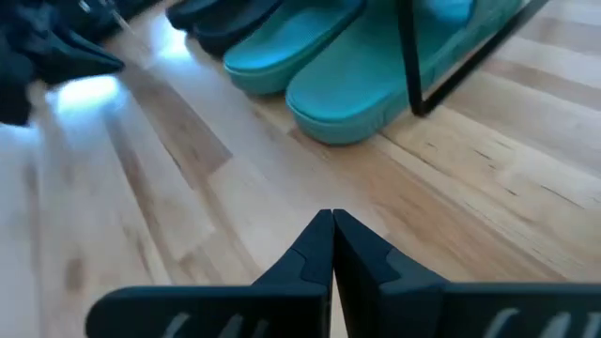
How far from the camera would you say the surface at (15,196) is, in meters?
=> 0.323 m
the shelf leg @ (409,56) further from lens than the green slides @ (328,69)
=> no
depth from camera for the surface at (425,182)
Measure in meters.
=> 0.189 m
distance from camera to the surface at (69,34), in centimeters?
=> 32.4 cm
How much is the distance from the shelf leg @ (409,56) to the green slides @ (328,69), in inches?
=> 2.8 in
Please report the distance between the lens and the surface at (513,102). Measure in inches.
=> 8.0 in
